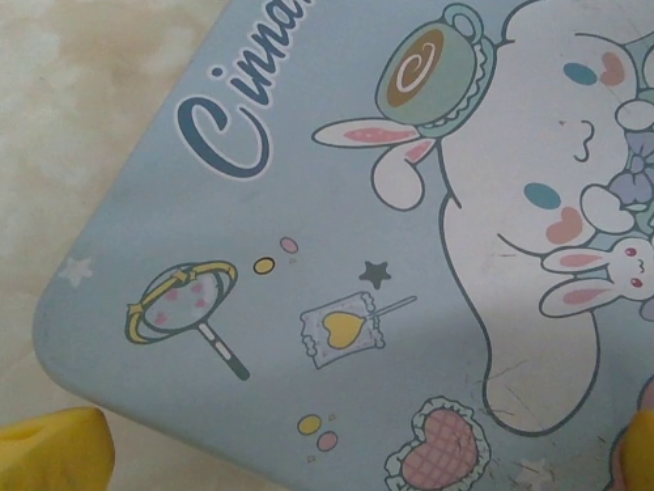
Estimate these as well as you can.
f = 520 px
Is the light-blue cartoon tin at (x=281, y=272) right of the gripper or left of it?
Left
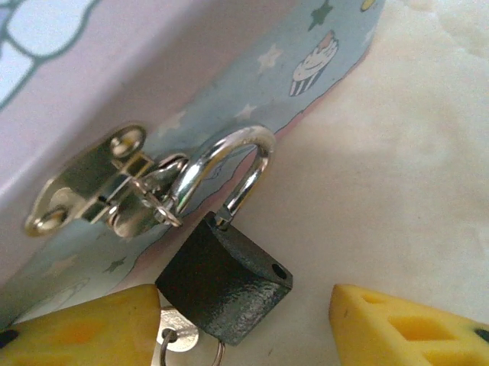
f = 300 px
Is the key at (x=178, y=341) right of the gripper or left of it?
Left
